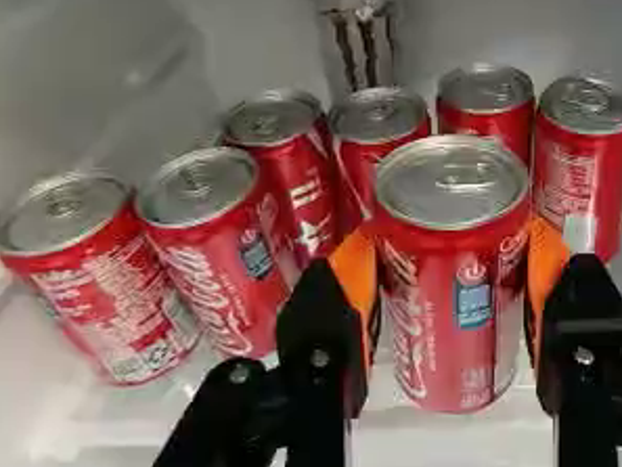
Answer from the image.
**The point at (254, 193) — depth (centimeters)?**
24.2 cm.

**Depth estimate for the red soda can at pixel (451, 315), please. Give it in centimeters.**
17.4 cm.

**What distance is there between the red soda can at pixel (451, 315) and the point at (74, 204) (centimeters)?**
17.7 cm.

